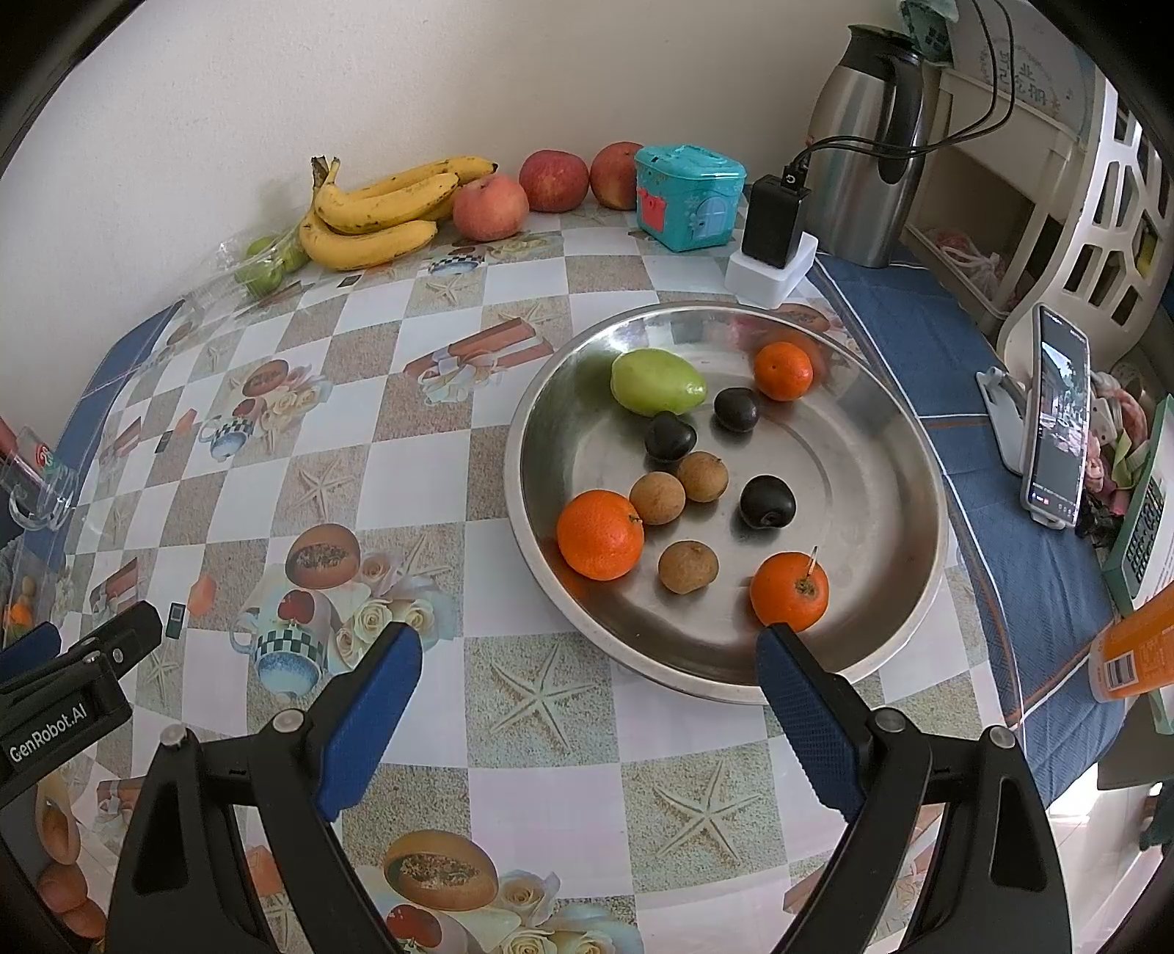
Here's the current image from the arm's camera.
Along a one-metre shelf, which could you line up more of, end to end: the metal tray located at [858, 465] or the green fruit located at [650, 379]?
the green fruit
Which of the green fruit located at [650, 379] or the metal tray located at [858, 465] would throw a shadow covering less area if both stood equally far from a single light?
the green fruit
